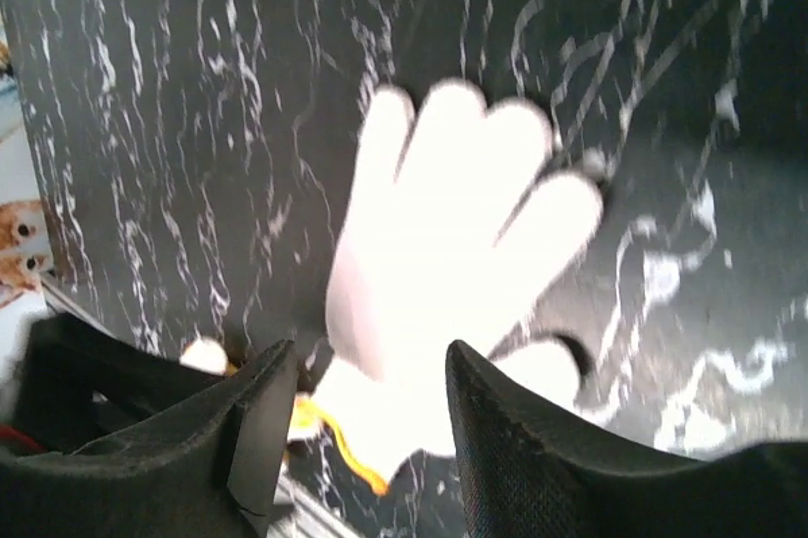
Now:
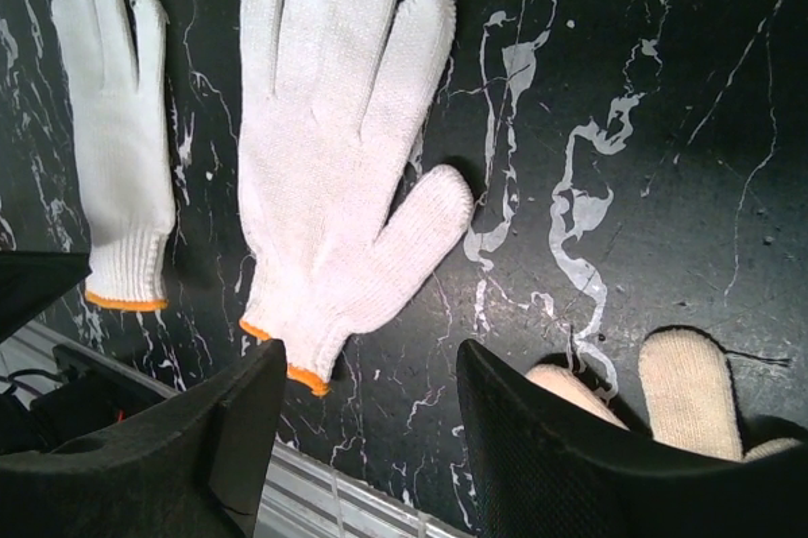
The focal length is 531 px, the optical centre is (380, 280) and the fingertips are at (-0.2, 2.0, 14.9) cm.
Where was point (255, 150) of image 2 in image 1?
[354, 260]
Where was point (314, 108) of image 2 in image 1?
[428, 244]
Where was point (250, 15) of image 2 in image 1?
[374, 136]
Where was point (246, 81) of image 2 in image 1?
[356, 193]
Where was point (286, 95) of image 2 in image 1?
[399, 221]
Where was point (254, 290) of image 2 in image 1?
[328, 379]
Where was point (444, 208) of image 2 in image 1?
[546, 373]
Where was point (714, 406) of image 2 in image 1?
out of view
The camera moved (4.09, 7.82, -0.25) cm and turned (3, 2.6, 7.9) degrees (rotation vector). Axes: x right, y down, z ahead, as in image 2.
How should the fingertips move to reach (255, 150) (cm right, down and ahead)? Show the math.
In image 1: (354, 260)
Lens distortion: small
Without the rotation = (354, 260) rotated by (-3, -2.6, -7.9) degrees = (329, 293)
Parallax in y = 293 − 150 = 143 px
Pixels from centre = 293 − 280 = 13 px
Depth = (focal length × move down − pixels from centre × move ahead) / parallax = (531 × 7.82 − 13 × (-0.25)) / 143 = (4152.42 − (-3.25)) / 143 = 4155.67 / 143 = 29.1 cm
Right of the camera = (x − centre x) × depth / focal length = (255 − 380) × 29.1 / 531 = -6.9 cm
Down from the camera = (y − centre y) × depth / focal length = (150 − 280) × 29.1 / 531 = -7.1 cm
From the fingertips = (right, down, depth) − fingertips = (-6.9, -7.1, 29.1) − (-0.2, 2.0, 14.9) = (-6.7, -9.1, 14.2) cm
Between the fingers? no
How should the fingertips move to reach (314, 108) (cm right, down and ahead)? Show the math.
In image 1: (428, 244)
Lens distortion: small
Without the rotation = (428, 244) rotated by (-3, -2.6, -7.9) degrees = (400, 267)
Parallax in y = 267 − 108 = 159 px
Pixels from centre = 267 − 280 = -13 px
Depth = (focal length × move down − pixels from centre × move ahead) / parallax = (531 × 7.82 − (-13) × (-0.25)) / 159 = (4152.42 − 3.25) / 159 = 4149.17 / 159 = 26.1 cm
Right of the camera = (x − centre x) × depth / focal length = (314 − 380) × 26.1 / 531 = -3.2 cm
Down from the camera = (y − centre y) × depth / focal length = (108 − 280) × 26.1 / 531 = -8.5 cm
From the fingertips = (right, down, depth) − fingertips = (-3.2, -8.5, 26.1) − (-0.2, 2.0, 14.9) = (-3.0, -10.5, 11.2) cm
Between the fingers? no
